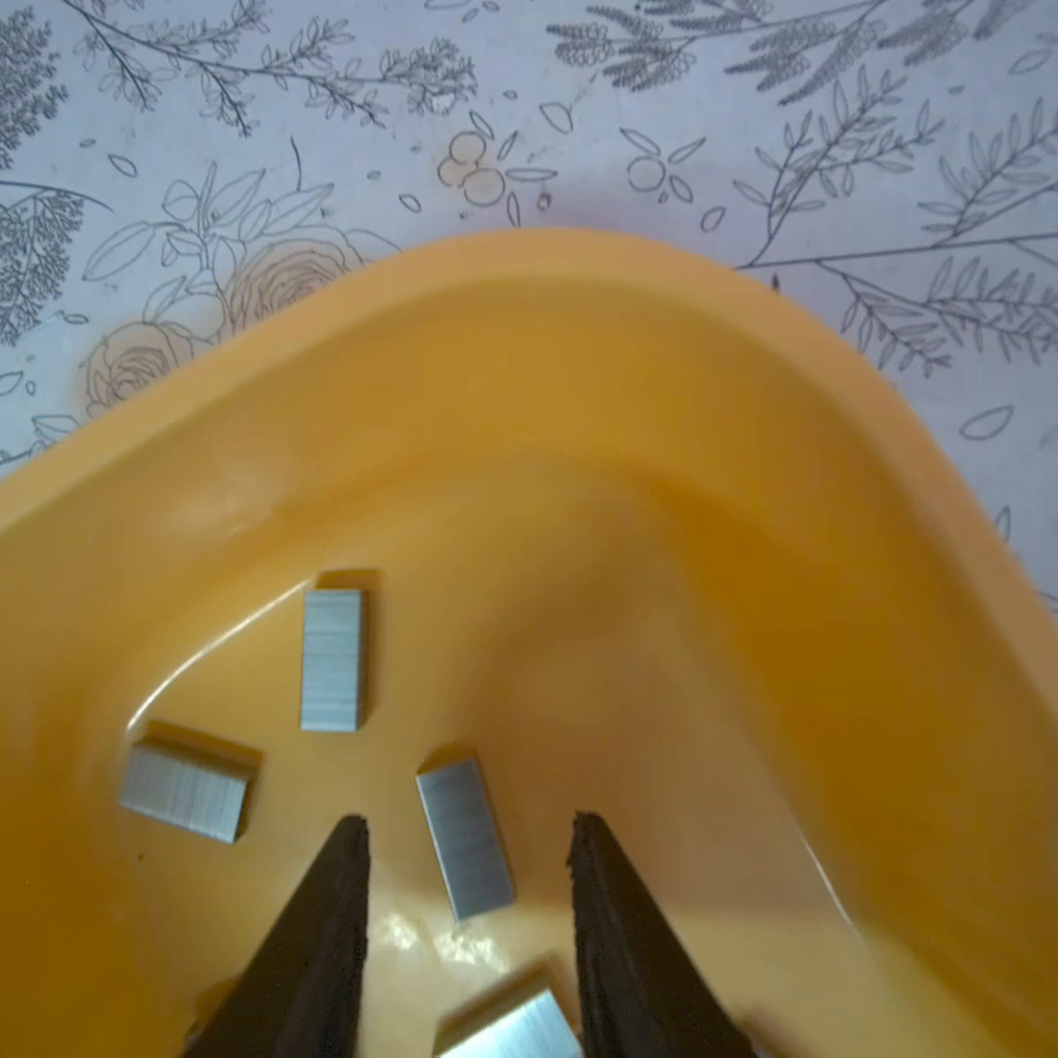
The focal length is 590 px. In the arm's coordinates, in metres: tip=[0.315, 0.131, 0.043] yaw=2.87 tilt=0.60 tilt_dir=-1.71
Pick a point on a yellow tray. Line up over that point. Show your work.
Yellow tray: at (706, 607)
Going straight down, the gripper lands at: (474, 802)
Gap right in the image ≈ 0.046 m
Gap up in the image ≈ 0.036 m
Image right, in the arm's axes = (cos(yaw), sin(yaw)) = (cos(2.87), sin(2.87)) = (-0.963, 0.268)
Image up, in the arm's axes = (-sin(yaw), cos(yaw)) = (-0.268, -0.963)
Move = gap right × image right + gap up × image up = 0.046 × (-0.963, 0.268) + 0.036 × (-0.268, -0.963) = (-0.054, -0.022) m
Target = tip + move = (0.315, 0.131) + (-0.054, -0.022) = (0.261, 0.109) m
Distance to move = √((-0.054)² + (-0.022)²) = 0.058 m
Lined up before the move (within 0.02 m)? 0.058 ≥ 0.02, so no
